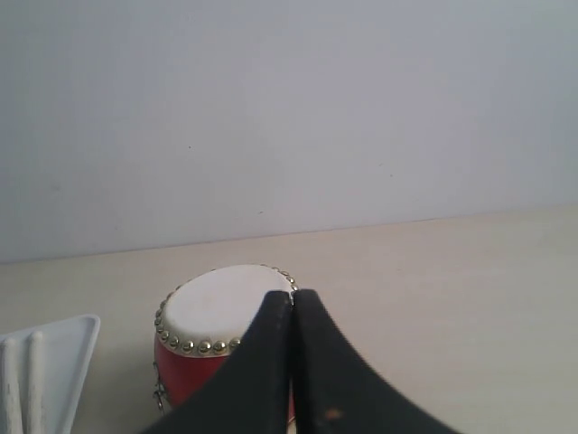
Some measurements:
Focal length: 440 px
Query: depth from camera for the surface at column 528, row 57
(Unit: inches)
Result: About 23.2 in.
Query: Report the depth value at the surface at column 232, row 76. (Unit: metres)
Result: About 0.619 m.
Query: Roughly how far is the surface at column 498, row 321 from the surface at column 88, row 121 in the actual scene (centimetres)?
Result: About 59.4 cm.
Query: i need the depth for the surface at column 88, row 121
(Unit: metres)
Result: About 0.659 m.
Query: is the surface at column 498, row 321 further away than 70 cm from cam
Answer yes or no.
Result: No.
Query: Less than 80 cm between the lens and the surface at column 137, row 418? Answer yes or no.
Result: Yes.
